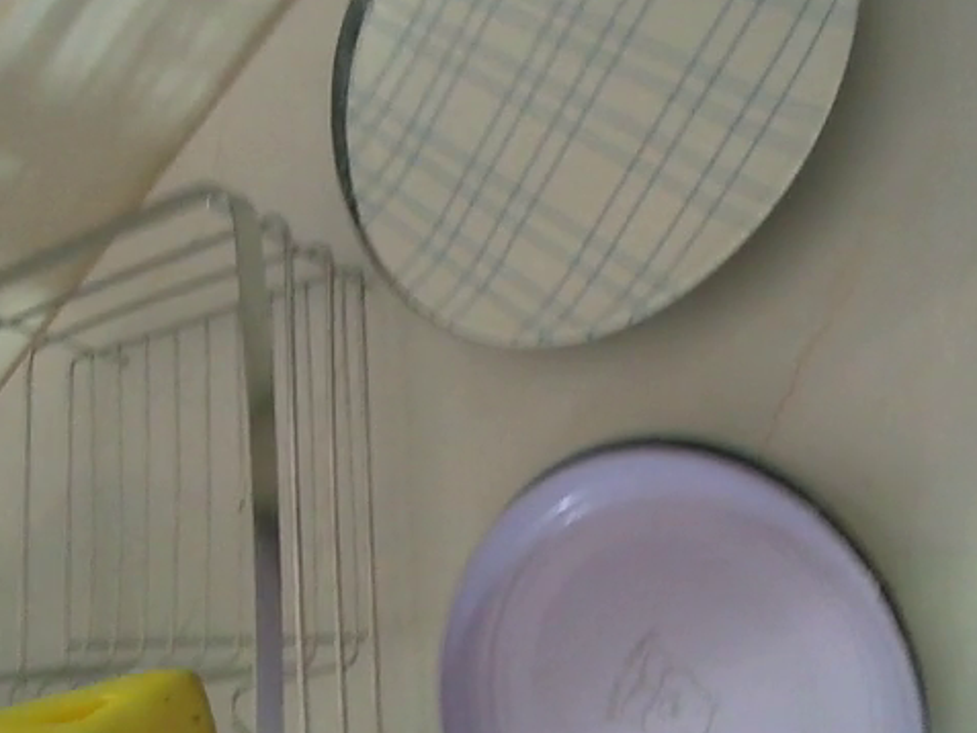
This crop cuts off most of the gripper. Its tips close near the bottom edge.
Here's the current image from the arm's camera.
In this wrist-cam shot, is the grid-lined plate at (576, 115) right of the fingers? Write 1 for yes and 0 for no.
0
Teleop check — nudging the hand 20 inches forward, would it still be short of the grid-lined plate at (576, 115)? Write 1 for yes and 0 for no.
0
